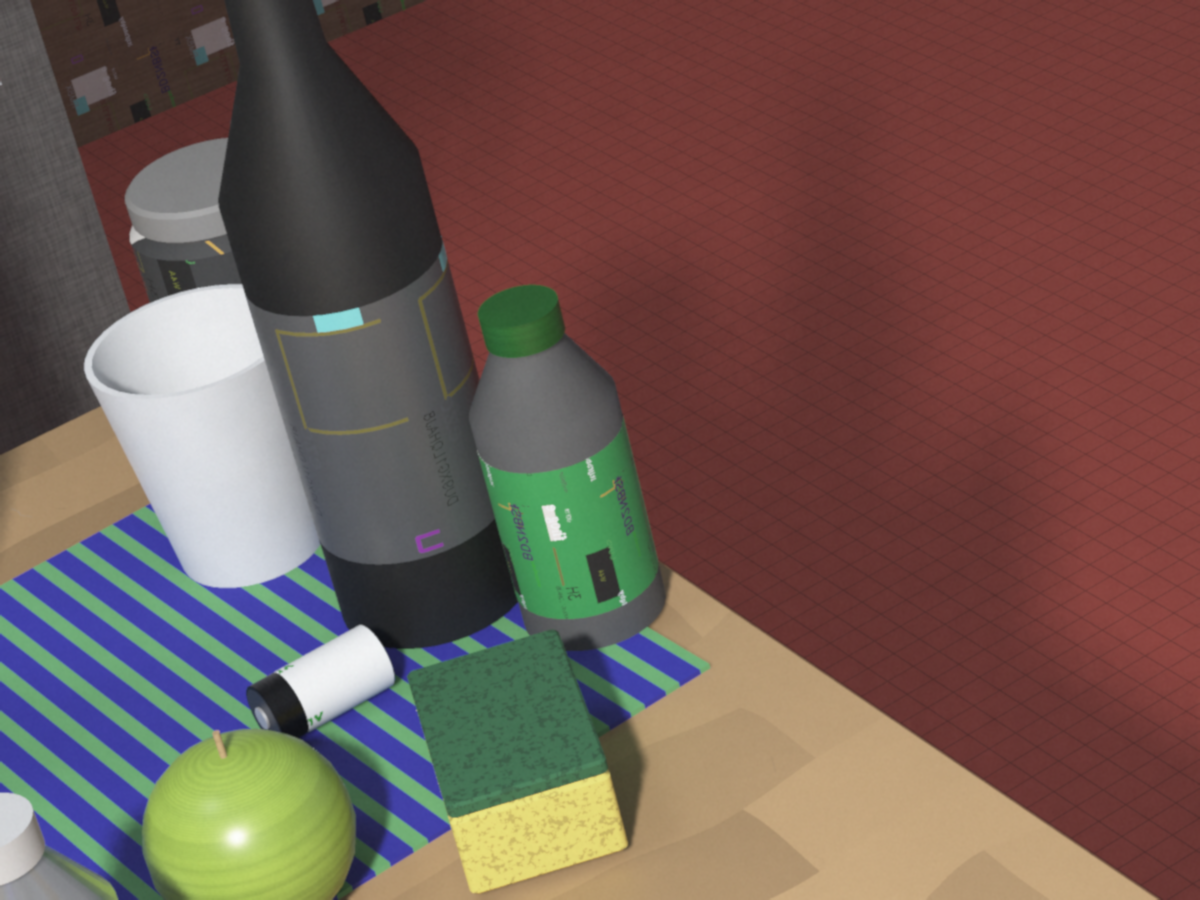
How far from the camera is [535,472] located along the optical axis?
1271 millimetres

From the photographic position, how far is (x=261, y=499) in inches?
54.26

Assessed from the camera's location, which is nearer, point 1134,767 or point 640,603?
point 640,603

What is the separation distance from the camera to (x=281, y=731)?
1286mm

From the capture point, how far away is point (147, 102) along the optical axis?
404.0cm

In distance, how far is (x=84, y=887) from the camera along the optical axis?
1.07 metres

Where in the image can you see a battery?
(321,684)

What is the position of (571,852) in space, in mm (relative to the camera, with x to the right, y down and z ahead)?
(-10, 139, 1197)

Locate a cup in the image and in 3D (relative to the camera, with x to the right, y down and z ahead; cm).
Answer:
(205, 435), at (-15.3, -0.6, 135.2)

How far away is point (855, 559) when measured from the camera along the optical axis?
9.734 ft

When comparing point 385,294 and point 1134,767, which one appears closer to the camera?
point 385,294

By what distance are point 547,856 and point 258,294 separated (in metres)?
0.23

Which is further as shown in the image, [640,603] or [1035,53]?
[1035,53]

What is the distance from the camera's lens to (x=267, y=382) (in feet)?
4.44

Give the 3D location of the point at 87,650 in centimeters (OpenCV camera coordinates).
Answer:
(-20.4, 8.0, 138.5)

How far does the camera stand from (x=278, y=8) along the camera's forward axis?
48.12 inches

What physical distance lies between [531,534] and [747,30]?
8.774ft

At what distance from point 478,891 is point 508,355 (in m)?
0.20

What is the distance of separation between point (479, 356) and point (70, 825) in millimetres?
2132
